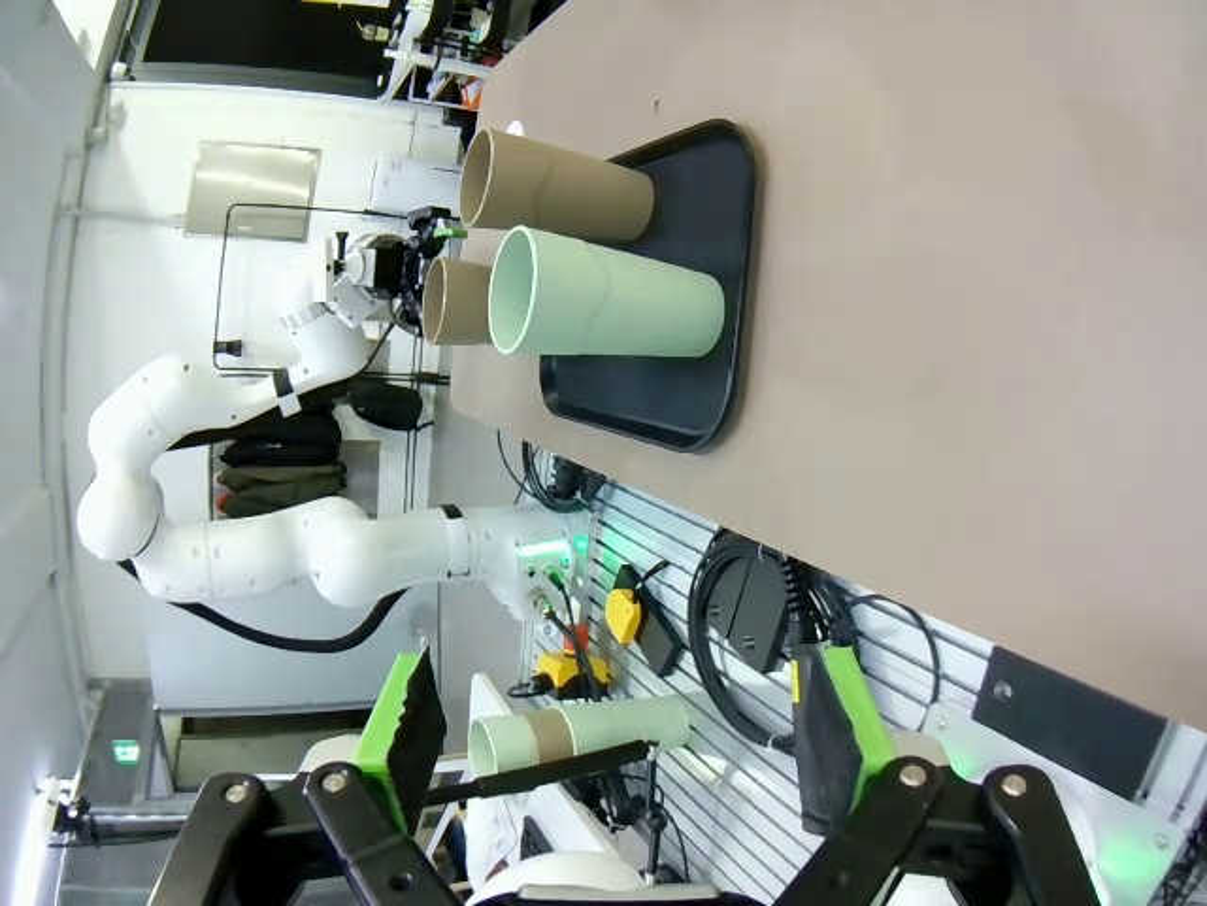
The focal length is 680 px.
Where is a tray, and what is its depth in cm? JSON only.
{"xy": [672, 404], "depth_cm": 55.8}
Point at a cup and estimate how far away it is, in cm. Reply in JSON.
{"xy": [568, 297], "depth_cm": 42.3}
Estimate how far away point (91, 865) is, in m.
2.13
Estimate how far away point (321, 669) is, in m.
4.13
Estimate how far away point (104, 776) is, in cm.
300.9
